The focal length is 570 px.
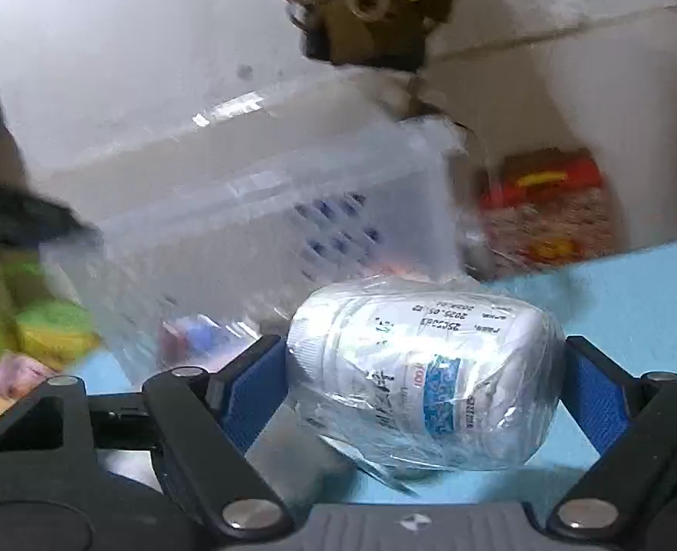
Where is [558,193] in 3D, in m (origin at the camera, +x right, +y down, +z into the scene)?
(0.450, -0.166, 1.102)

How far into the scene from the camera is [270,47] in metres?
1.133

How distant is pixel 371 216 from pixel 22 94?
4.252 feet

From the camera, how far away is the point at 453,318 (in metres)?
0.118

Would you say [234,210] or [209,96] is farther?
[209,96]

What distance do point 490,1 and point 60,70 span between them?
100.5cm

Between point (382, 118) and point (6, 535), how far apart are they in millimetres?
1160

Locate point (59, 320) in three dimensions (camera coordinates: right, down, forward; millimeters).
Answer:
(-659, 118, 1230)

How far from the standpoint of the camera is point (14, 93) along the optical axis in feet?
3.995

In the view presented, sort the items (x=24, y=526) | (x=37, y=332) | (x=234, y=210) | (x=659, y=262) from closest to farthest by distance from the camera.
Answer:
(x=24, y=526)
(x=234, y=210)
(x=659, y=262)
(x=37, y=332)

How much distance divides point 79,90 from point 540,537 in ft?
4.550

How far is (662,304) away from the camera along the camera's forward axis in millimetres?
295

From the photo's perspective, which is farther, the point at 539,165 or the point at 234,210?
the point at 539,165

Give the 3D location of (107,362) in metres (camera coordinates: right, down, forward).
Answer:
(-0.226, 0.088, 0.523)

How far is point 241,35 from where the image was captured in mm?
1133

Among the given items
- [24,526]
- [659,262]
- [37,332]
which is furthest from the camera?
[37,332]

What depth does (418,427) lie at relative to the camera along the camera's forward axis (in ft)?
0.383

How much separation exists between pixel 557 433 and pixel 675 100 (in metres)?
1.149

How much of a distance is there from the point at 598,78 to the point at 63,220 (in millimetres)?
1110

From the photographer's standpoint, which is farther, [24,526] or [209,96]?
[209,96]

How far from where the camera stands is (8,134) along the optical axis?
1.246 metres

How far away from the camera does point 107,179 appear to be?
1245 millimetres

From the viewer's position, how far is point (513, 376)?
10.8 centimetres
